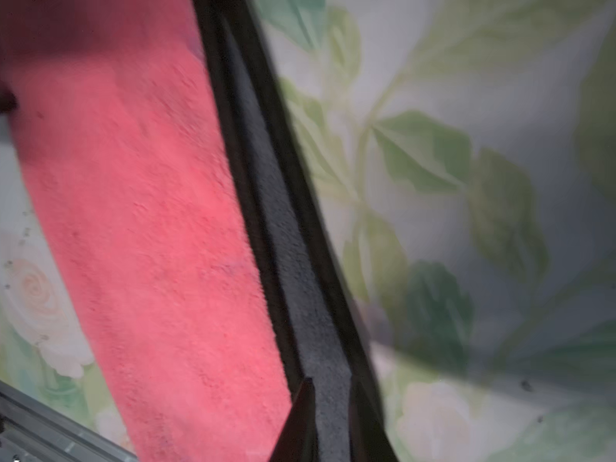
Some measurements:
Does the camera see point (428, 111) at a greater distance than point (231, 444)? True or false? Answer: False
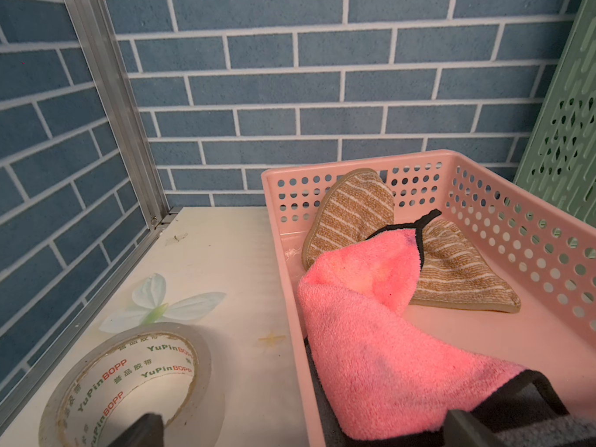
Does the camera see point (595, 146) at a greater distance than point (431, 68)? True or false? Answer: False
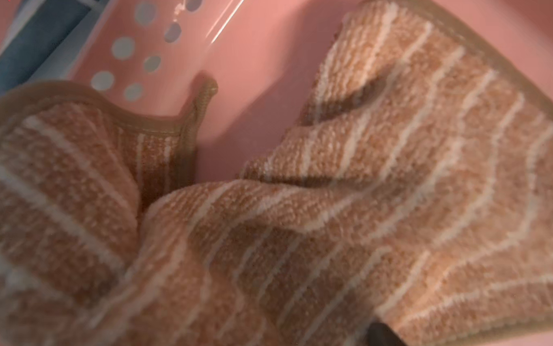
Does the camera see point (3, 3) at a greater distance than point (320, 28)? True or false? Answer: False
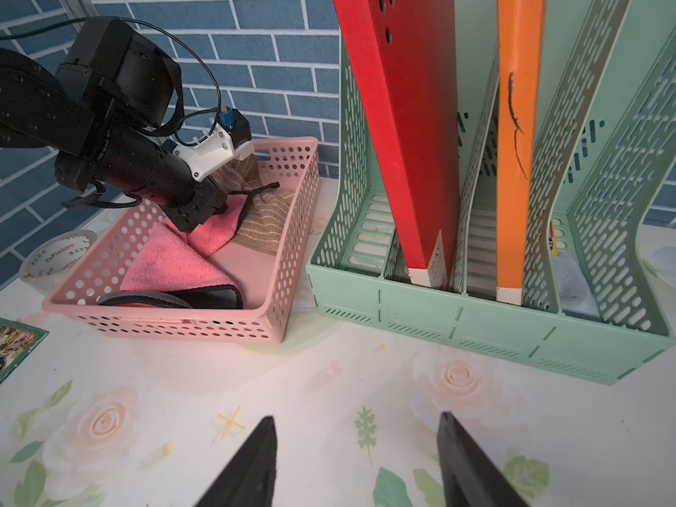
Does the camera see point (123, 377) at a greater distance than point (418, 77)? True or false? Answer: True
